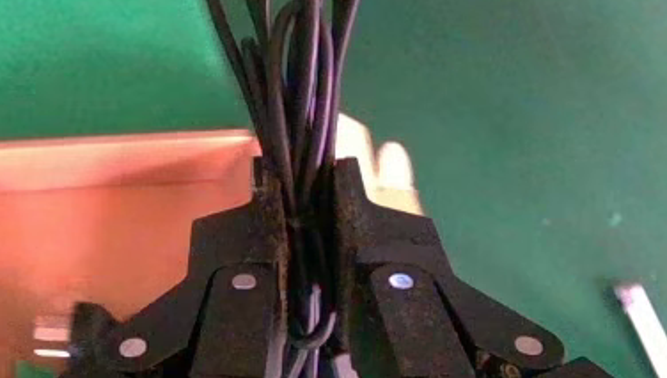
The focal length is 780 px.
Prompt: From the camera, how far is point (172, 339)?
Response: 10 centimeters

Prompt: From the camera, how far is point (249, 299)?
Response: 11 centimeters

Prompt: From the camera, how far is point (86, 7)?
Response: 50 centimeters

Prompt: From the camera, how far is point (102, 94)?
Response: 48 centimeters

